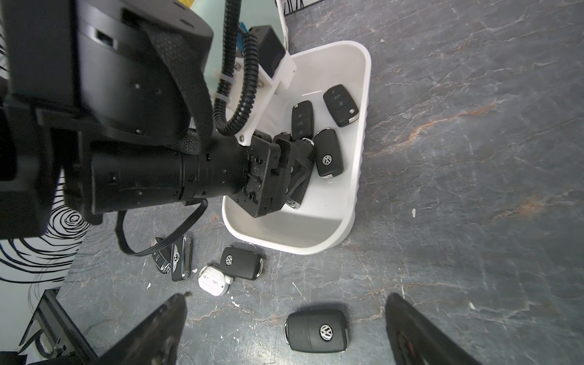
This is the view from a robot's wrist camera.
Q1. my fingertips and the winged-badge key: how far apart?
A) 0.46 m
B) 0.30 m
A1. B) 0.30 m

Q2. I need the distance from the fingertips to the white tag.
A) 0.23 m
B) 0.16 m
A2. A) 0.23 m

